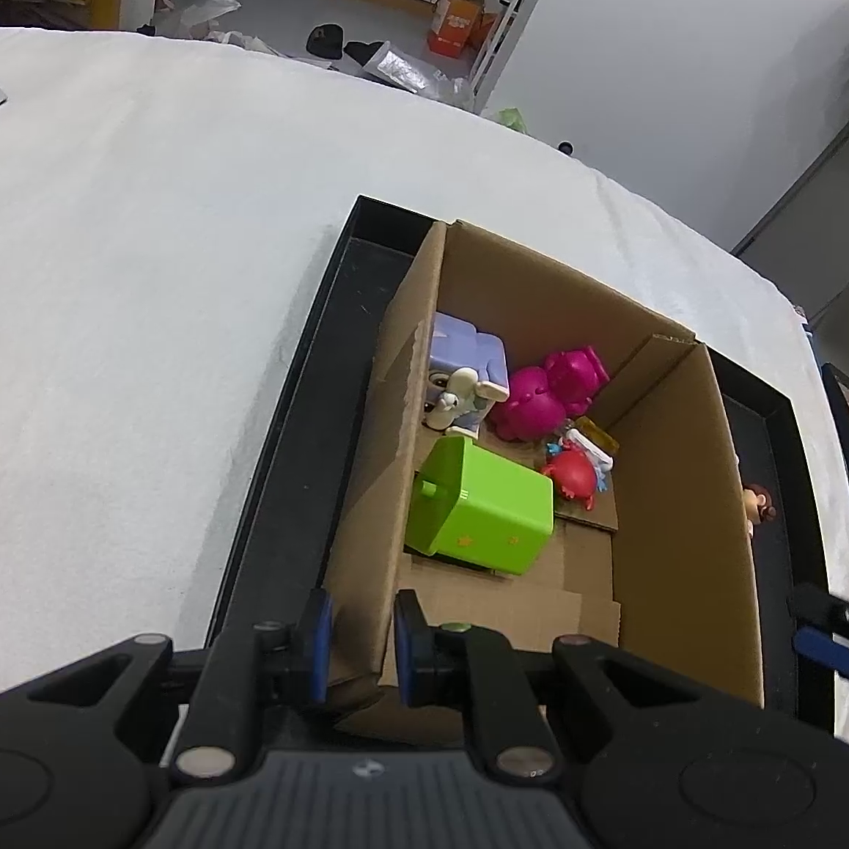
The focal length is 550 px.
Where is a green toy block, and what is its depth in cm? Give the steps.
Position in the image: (482, 508)
Opposite edges: (469, 565), (495, 453)
Apparent size = √((495 − 469)² + (565 − 453)²) = 115 px
Actual size ≈ 4.7 cm
Depth = focal length × actual size / apparent size = 550 × 4.7 / 115 = 22.5 cm
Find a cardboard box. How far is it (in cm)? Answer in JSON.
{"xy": [688, 497], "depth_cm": 22.3}
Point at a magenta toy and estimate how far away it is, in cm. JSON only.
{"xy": [548, 402], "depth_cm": 25.4}
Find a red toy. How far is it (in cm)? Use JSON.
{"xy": [574, 475], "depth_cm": 24.9}
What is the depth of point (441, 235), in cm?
20.5
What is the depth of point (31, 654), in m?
0.185
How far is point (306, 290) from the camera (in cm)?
30.8
